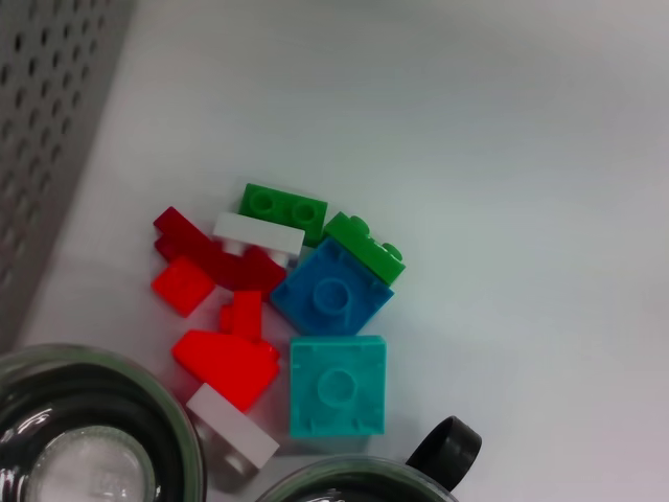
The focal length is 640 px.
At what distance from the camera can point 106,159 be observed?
241 millimetres

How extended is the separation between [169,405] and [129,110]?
128 millimetres

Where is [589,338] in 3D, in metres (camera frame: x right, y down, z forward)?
(0.097, 0.031, 0.239)

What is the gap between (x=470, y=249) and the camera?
9.69 inches

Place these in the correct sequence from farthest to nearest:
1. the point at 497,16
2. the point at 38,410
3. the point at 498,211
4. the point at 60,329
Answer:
the point at 497,16, the point at 498,211, the point at 60,329, the point at 38,410

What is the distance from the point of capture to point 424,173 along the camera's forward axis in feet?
0.84

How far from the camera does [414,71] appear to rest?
0.27 metres

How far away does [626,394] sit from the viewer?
23.4 centimetres

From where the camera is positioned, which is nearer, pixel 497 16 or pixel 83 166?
pixel 83 166

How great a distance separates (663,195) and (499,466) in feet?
0.43

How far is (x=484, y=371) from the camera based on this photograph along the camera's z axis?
23.1 centimetres

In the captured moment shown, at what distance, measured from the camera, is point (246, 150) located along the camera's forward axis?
0.819 feet

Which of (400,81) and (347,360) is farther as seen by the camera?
(400,81)

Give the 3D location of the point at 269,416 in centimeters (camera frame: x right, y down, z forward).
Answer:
(-2.0, 5.5, 21.8)

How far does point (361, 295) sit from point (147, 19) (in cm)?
14.5

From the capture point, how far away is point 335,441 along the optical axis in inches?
8.59

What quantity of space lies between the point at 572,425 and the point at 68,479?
17.1 cm

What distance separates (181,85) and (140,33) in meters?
0.03

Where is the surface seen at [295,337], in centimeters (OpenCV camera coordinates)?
(-1.1, 2.7, 21.2)

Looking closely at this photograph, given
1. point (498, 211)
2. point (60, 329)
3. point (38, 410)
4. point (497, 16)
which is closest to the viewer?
point (38, 410)

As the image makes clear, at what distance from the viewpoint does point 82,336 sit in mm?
221

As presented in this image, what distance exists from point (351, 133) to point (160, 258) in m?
0.09
